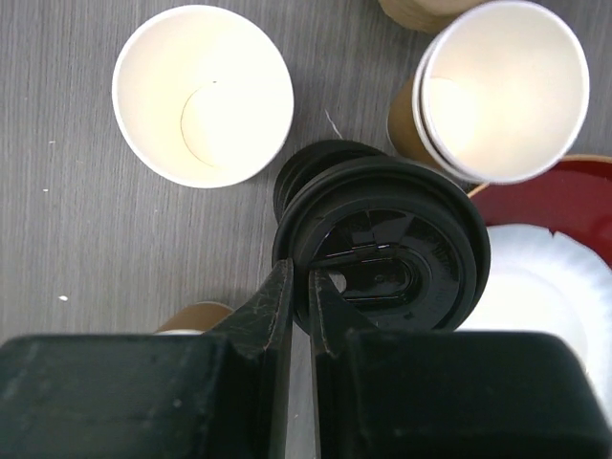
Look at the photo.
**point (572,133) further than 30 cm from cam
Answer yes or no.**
No

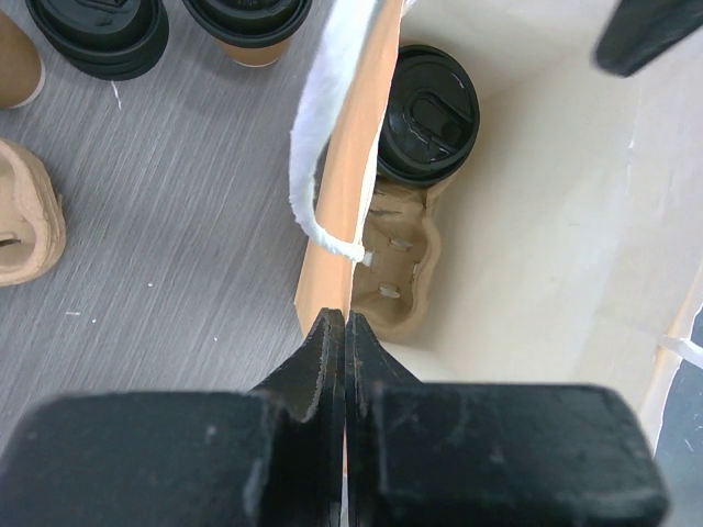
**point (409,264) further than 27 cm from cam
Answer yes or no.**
Yes

